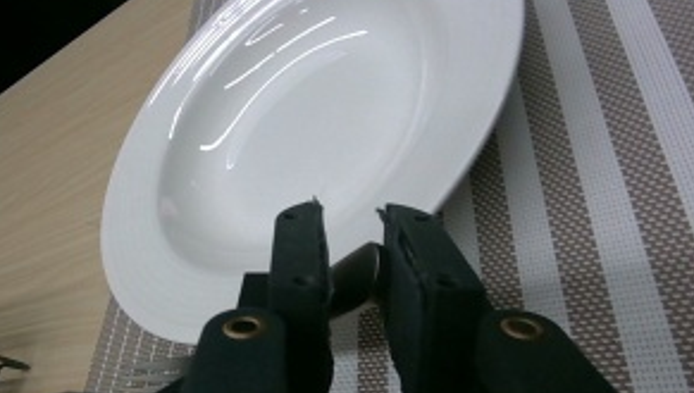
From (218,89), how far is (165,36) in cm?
18.1

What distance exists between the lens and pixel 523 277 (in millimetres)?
161

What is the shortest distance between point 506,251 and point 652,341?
0.046 metres

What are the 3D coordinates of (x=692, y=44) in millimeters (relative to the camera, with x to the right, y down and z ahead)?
(107, -47, 170)

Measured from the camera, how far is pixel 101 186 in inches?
14.02

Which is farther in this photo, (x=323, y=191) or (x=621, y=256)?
(x=323, y=191)

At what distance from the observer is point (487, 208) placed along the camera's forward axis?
180 mm

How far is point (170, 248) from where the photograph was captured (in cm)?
22.2

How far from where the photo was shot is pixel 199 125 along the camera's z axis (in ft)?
0.910

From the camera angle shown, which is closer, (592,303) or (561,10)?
(592,303)

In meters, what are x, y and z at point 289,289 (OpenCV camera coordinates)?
(-0.009, 0.014, 0.076)

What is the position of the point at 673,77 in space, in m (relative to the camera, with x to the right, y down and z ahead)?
(0.100, -0.037, 0.168)

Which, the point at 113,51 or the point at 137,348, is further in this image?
the point at 113,51

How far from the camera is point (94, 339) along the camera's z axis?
0.270 metres

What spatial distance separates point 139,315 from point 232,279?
0.041m

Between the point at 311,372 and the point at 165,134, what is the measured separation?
0.738 feet

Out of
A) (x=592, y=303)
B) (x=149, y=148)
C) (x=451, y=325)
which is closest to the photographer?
(x=451, y=325)

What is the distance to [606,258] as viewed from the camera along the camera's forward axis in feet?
0.495

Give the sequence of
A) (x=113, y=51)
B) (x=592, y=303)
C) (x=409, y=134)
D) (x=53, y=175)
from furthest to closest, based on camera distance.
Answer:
(x=113, y=51) → (x=53, y=175) → (x=409, y=134) → (x=592, y=303)

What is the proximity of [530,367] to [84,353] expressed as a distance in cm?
27.0

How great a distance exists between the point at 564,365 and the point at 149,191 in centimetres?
22.6

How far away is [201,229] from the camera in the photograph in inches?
9.44

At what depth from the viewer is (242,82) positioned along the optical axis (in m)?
0.283
